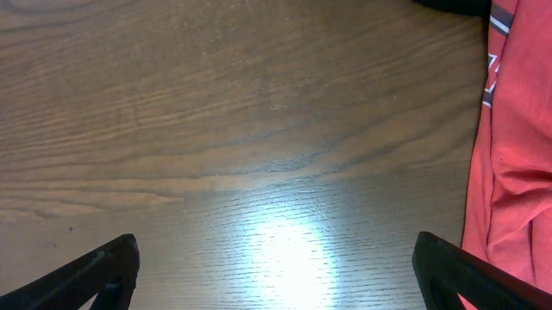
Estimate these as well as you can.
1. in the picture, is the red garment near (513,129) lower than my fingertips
No.
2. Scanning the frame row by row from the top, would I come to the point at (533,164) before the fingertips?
Yes.
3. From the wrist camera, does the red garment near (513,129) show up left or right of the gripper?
Right, I think.
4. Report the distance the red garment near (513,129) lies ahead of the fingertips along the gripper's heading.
11.9 centimetres along the approach axis.
